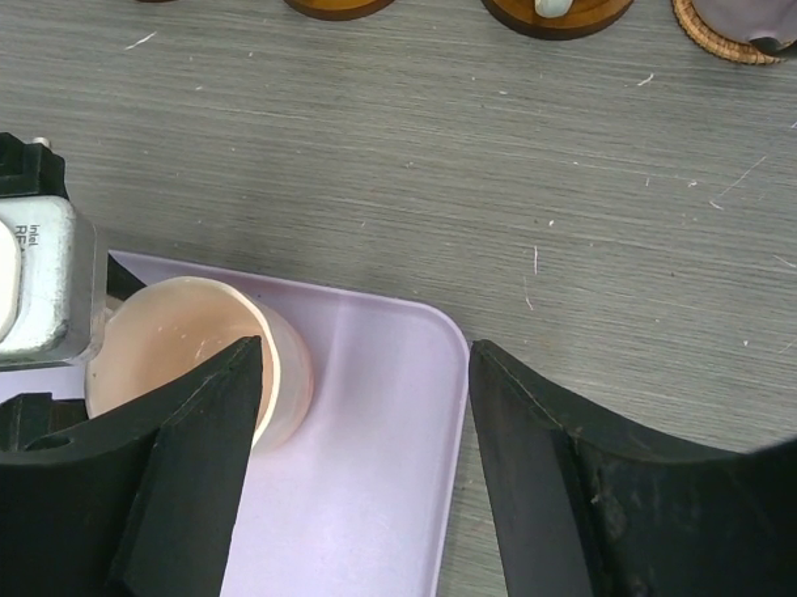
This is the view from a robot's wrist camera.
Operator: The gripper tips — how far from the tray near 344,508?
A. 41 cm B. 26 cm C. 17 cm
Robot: C
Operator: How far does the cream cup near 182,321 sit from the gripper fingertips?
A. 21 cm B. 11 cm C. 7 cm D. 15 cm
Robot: D
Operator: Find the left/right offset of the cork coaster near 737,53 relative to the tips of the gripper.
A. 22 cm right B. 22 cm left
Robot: A
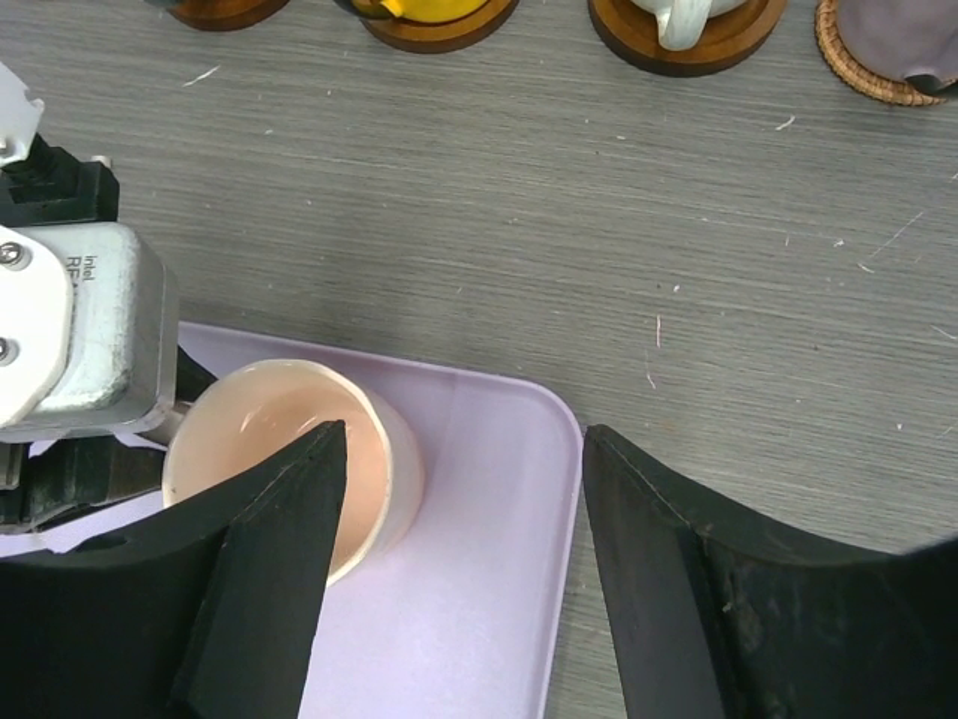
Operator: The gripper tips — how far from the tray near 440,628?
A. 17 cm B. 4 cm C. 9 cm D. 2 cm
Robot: A
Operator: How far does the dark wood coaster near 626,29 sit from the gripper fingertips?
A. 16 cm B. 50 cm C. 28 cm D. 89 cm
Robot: C
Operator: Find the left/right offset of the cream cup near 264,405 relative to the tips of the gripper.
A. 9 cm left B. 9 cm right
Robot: A
